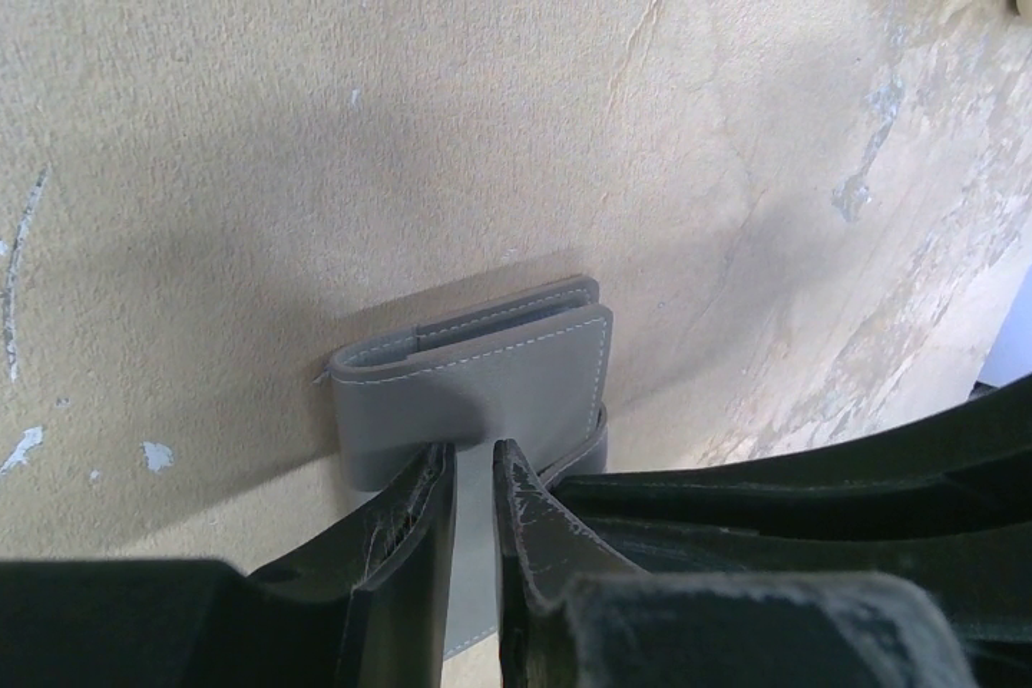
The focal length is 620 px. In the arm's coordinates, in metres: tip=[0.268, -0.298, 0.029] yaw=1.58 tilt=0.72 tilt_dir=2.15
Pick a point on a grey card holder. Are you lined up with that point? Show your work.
Grey card holder: pixel (485, 376)
Going straight down, the gripper lands at: (462, 444)
Error right in the image ≈ 0.005 m
Error up in the image ≈ 0.018 m
Image right, in the arm's axes = (cos(yaw), sin(yaw)) = (cos(1.58), sin(1.58)) = (-0.009, 1.000)
Image up, in the arm's axes = (-sin(yaw), cos(yaw)) = (-1.000, -0.009)
Move = error right * image right + error up * image up = 0.005 * (-0.009, 1.000) + 0.018 * (-1.000, -0.009) = (-0.018, 0.005) m
Target = tip + move = (0.268, -0.298) + (-0.018, 0.005) = (0.250, -0.293) m
Length of the move = sqrt((-0.018)^2 + 0.005^2) = 0.019 m
Lined up (within 0.02 m)? 0.019 < 0.02, so yes
